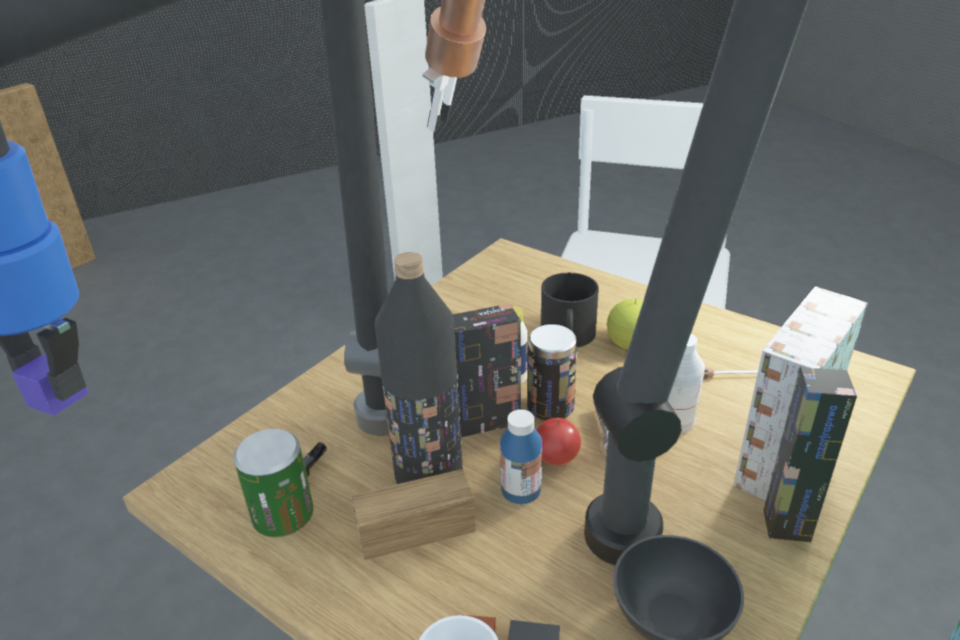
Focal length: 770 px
[INFO] which farther the mug at 571,311 vs the box at 808,452: The mug.
[INFO] the bottle at 419,375 depth: 84 cm.
[INFO] estimated depth of point 91,372: 249 cm.
[INFO] point 665,445 depth from viewpoint: 76 cm.
[INFO] the bottle at 419,375 to the box at 808,452 straight line: 42 cm.
